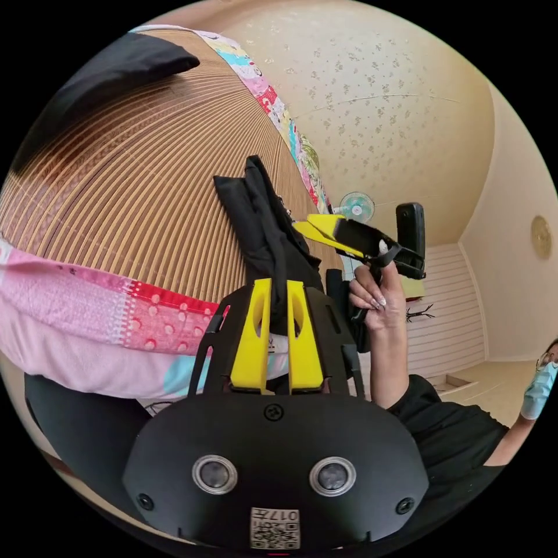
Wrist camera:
I want the one farther from the camera, the spot at pixel x=194, y=336 or the spot at pixel x=160, y=338.
[A] the spot at pixel x=194, y=336
[B] the spot at pixel x=160, y=338
Answer: A
When you look at this picture and think about how far things are from the camera, which would you say is nearer, the spot at pixel x=152, y=283 or the spot at pixel x=293, y=186?
[A] the spot at pixel x=293, y=186
[B] the spot at pixel x=152, y=283
Answer: B
If I'm looking through this camera, how far away is the spot at pixel x=200, y=303?
[A] 39.1 cm
[B] 20.7 cm
Answer: B
Depth estimate for the spot at pixel x=363, y=340, please.
[A] 85.7 cm
[B] 139.8 cm
Answer: A
depth from camera for the spot at pixel x=302, y=157
[A] 124.1 cm
[B] 27.1 cm
[C] 58.0 cm
[D] 12.7 cm
Answer: A
what is distance between the spot at pixel x=160, y=338 and the spot at pixel x=152, y=283
[A] 16.8 cm
[B] 3.9 cm
[C] 6.3 cm
[D] 10.3 cm
Answer: C
